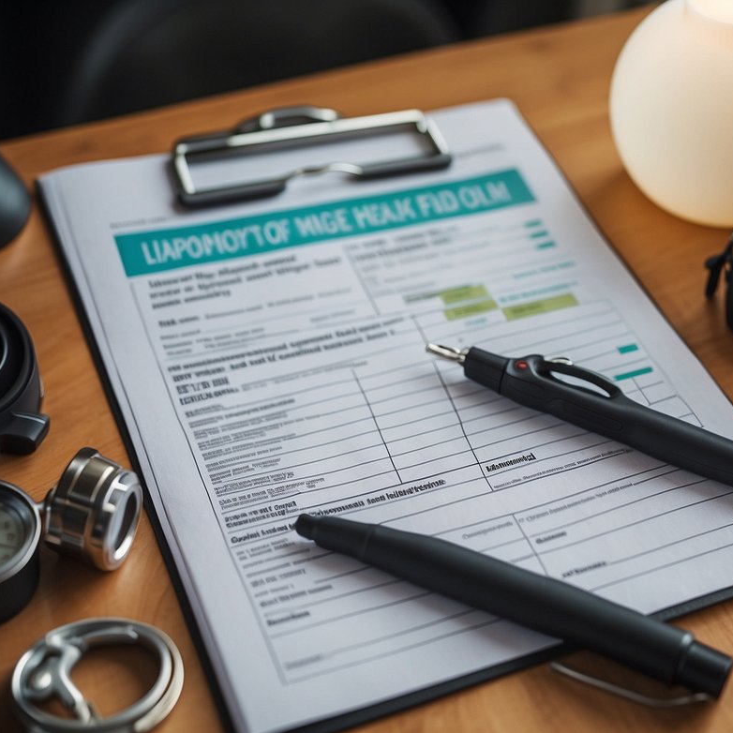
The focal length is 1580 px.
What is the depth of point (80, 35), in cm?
83.6
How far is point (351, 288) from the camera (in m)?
0.621
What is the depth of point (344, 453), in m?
0.560
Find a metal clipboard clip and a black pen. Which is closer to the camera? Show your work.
Metal clipboard clip: pixel (303, 135), depth ≈ 67.8 cm
Black pen: pixel (529, 599), depth ≈ 51.0 cm
Compare the depths: 51.0 < 67.8
Closer to the camera: black pen
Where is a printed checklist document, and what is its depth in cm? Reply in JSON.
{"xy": [385, 420], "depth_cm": 57.1}
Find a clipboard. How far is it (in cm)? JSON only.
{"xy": [471, 170], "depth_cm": 67.6}
